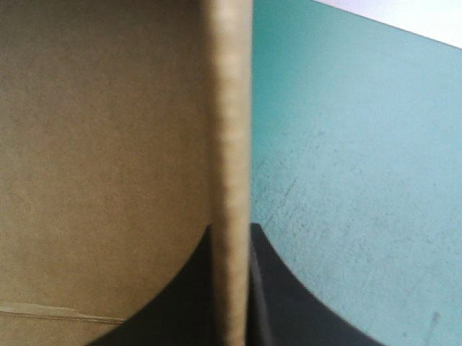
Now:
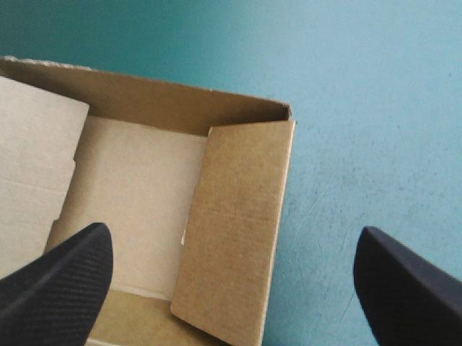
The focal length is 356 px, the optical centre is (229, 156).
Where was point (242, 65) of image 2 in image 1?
[301, 105]
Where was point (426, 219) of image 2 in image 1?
[448, 275]
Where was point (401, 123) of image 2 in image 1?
[437, 183]
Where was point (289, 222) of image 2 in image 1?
[317, 247]
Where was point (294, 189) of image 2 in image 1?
[327, 219]
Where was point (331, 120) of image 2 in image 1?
[373, 166]
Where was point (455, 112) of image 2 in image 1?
out of view
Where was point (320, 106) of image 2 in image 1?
[364, 152]
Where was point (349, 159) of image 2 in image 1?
[384, 204]
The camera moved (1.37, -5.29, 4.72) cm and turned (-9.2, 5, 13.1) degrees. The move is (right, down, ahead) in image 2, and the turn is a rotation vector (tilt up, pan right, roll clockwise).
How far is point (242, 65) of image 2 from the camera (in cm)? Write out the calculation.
Same point in image 1: (301, 105)
Lens distortion: small
With the camera's turn undone = (301, 105) rotated by (9.2, -5, -13.1) degrees = (251, 34)
Parallax in y = 34 - 65 = -31 px
Pixels from centre = 34 - 156 = -122 px
Depth = (focal length * move down - pixels from centre * move ahead) / parallax = (356 * (-5.29) - (-122) * 4.72) / (-31) = (-1883.24 - (-575.84)) / (-31) = -1307.4 / (-31) = 42.2 cm
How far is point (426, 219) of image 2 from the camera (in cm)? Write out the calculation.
Same point in image 1: (448, 275)
Lens distortion: small
With the camera's turn undone = (448, 275) rotated by (9.2, -5, -13.1) degrees = (415, 166)
Parallax in y = 166 - 219 = -53 px
Pixels from centre = 166 - 156 = 10 px
Depth = (focal length * move down - pixels from centre * move ahead) / parallax = (356 * (-5.29) - 10 * 4.72) / (-53) = (-1883.24 - 47.2) / (-53) = -1930.44 / (-53) = 36.4 cm
